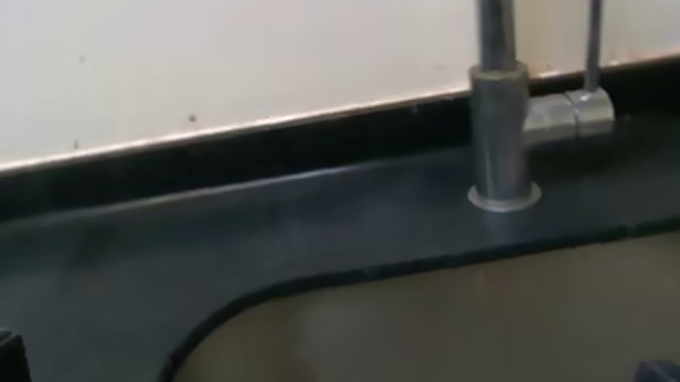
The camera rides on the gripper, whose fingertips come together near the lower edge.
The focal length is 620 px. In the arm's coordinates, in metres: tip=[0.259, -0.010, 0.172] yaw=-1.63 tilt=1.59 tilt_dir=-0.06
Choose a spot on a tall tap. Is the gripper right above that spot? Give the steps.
Tall tap: pixel (492, 25)
Spot straight below the gripper: below the picture
Offset right in the picture ≈ 0.090 m
Offset up in the picture ≈ 0.313 m
Picture right, in the arm's axes = (cos(yaw), sin(yaw)) = (cos(-1.63), sin(-1.63)) = (-0.059, -0.998)
Picture up, in the arm's axes = (-sin(yaw), cos(yaw)) = (0.998, -0.059)
Move = offset right × picture right + offset up × picture up = 0.090 × (-0.059, -0.998) + 0.313 × (0.998, -0.059) = (0.307, -0.108) m
New position = tip + move = (0.259, -0.010) + (0.307, -0.108) = (0.566, -0.118) m
Distance to move = √(0.307² + (-0.108)²) = 0.325 m
Lined up (within 0.02 m)? 0.325 ≥ 0.02, so no
